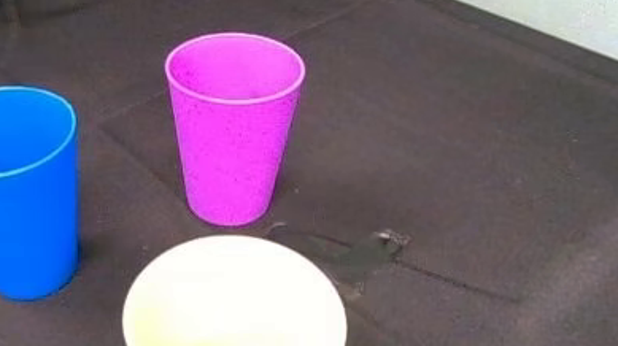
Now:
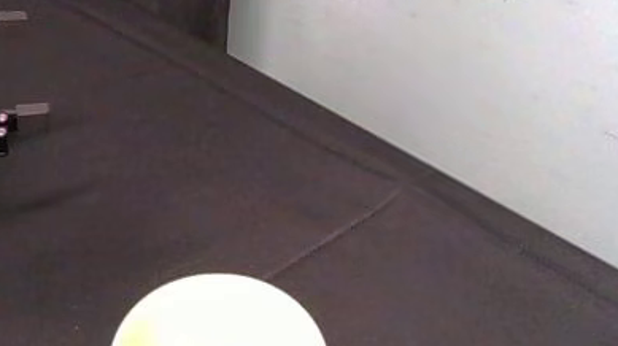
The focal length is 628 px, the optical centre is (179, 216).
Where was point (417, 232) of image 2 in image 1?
[389, 20]
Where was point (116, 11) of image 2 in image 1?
out of view
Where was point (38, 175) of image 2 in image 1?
out of view
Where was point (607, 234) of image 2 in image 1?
hidden
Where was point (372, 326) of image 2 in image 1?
[348, 74]
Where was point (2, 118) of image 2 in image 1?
out of view
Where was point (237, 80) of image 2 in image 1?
out of view
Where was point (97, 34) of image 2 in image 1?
out of view
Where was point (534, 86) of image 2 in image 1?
out of view
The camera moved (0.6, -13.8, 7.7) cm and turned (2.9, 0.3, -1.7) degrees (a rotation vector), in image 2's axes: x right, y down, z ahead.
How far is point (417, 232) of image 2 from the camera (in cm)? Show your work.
In image 1: (389, 20)
Lens distortion: small
Without the rotation = (389, 20) rotated by (-2.9, -0.3, 1.7) degrees = (388, 61)
Disparity in y = 61 − 232 = -171 px
Pixels from centre = 61 − 216 = -155 px
Depth = (focal length × move down − pixels from centre × move ahead) ÷ disparity = (628 × (-13.8) − (-155) × 7.7) ÷ (-171) = (-8666.4 − (-1193.5)) ÷ (-171) = -7472.9 ÷ (-171) = 43.7 cm
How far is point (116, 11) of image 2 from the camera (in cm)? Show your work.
In image 1: out of view, so can't triangulate
Estimated depth ≈ 72.1 cm
